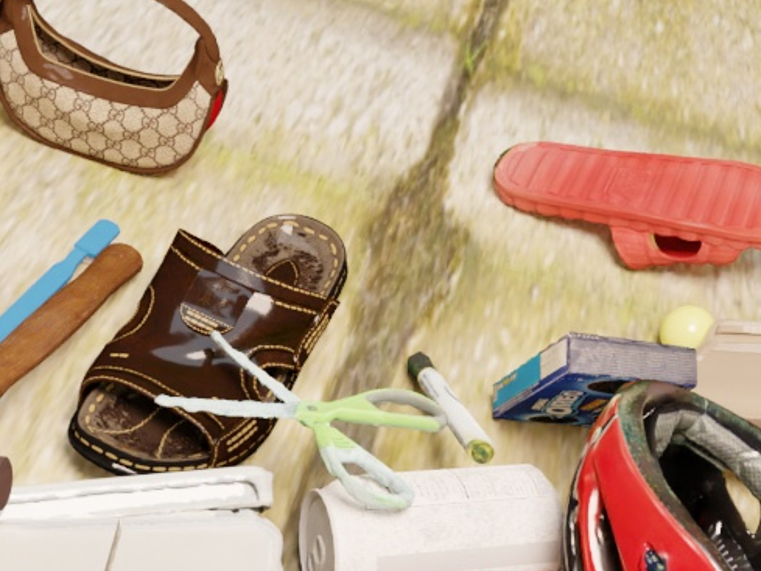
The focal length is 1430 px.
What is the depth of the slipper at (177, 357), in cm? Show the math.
Edge pixels: (276, 214), (138, 473)
True span across the view ≈ 18.0 cm
Span in the image = sqrt((276 - 138)^2 + (473 - 214)^2) = 293 px
Distance from the camera = focal length * true span / span in the image = 1430 * 18.0 / 293 = 87.8 cm
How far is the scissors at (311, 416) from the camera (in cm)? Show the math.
Edge pixels: (162, 395), (394, 511)
True span across the view ≈ 14.3 cm
Span in the image = sqrt((394 - 162)^2 + (511 - 395)^2) = 259 px
Distance from the camera = focal length * true span / span in the image = 1430 * 14.3 / 259 = 79.0 cm
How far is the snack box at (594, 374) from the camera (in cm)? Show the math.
Edge pixels: (509, 372), (694, 387)
True span across the view ≈ 11.4 cm
Span in the image = sqrt((694 - 509)^2 + (387 - 372)^2) = 186 px
Distance from the camera = focal length * true span / span in the image = 1430 * 11.4 / 186 = 87.6 cm
